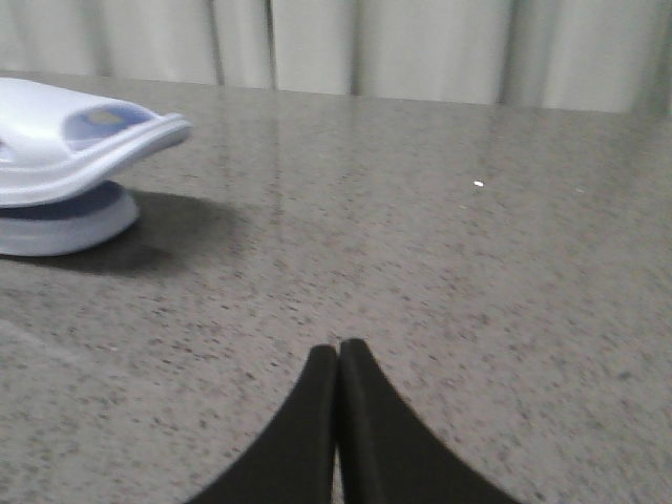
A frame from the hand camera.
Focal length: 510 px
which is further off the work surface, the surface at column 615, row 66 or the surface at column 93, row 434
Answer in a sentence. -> The surface at column 615, row 66 is higher.
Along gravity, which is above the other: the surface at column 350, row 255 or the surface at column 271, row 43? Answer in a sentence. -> The surface at column 271, row 43 is higher.
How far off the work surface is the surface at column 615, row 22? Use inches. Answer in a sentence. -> It's 3.4 inches up.
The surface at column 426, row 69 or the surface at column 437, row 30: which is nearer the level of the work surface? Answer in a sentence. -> The surface at column 426, row 69 is lower.
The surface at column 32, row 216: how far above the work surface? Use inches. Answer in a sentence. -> It's 1.1 inches up.
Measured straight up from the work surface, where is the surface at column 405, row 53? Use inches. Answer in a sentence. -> Its height is 1.8 inches.
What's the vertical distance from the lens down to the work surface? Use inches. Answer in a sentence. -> It's 6.8 inches up.
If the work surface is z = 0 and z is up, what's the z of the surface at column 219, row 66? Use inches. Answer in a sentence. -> Its height is 0.8 inches.
